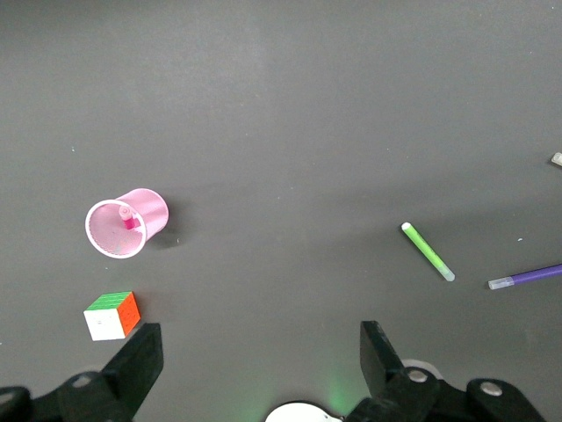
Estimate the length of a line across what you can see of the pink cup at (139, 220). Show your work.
True size ≈ 12.4 cm
Opposite edges: (89, 238), (168, 210)
Size in the image = √((168 − 89)² + (238 − 210)²) = 84 px
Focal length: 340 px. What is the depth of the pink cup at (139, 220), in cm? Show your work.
Distance = focal length × true size ÷ size in the image = 340 × 12.4 ÷ 84 = 50.2 cm
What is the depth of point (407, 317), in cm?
60.9
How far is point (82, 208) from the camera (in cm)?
58.6
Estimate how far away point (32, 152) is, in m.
0.562
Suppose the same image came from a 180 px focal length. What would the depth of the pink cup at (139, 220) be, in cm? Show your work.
Distance = focal length × true size ÷ size in the image = 180 × 12.4 ÷ 84 = 26.6 cm
